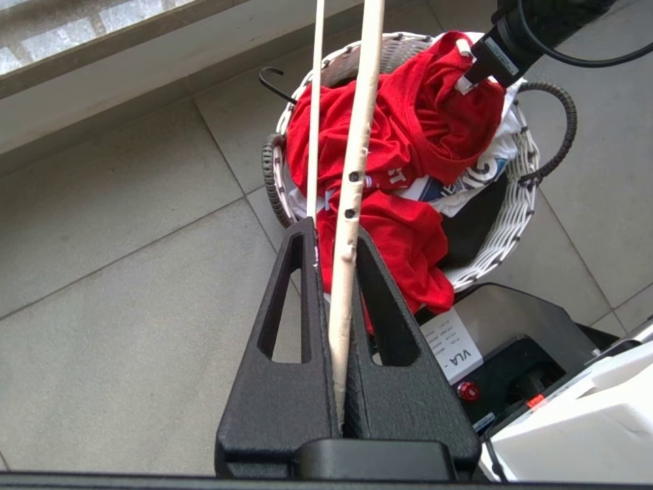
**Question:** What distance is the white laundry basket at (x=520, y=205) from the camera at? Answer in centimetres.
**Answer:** Roughly 65.6 cm

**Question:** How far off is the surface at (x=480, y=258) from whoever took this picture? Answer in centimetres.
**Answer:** Roughly 64.6 cm

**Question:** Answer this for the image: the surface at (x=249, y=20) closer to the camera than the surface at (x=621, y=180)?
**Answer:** Yes

